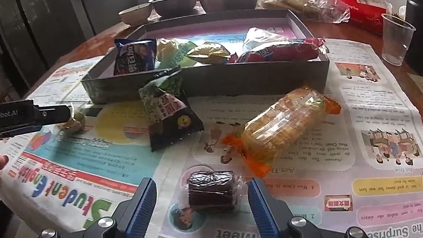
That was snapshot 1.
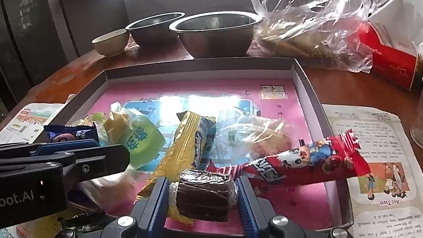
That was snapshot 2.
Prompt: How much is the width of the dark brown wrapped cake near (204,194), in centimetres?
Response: 3.2cm.

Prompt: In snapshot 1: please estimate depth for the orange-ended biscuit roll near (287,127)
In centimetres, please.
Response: 14.3cm.

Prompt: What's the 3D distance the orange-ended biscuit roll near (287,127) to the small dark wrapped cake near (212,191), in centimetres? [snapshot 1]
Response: 7.2cm.

